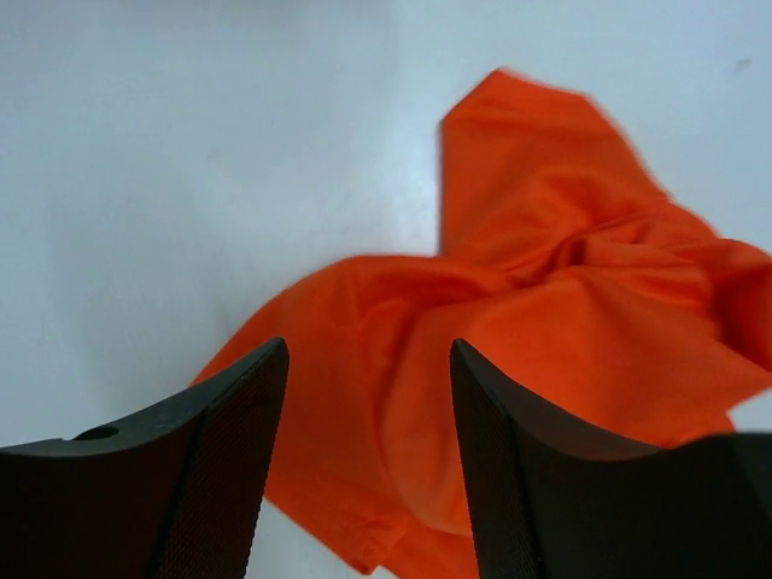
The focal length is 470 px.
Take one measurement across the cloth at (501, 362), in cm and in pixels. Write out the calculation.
Real size: about 28.2 cm
Opposite edges: (326, 543), (665, 194)
Size in the image = sqrt((665 - 326)^2 + (543 - 194)^2) = 487 px
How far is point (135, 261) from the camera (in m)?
0.26
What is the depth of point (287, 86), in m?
0.27
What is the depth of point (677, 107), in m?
0.29
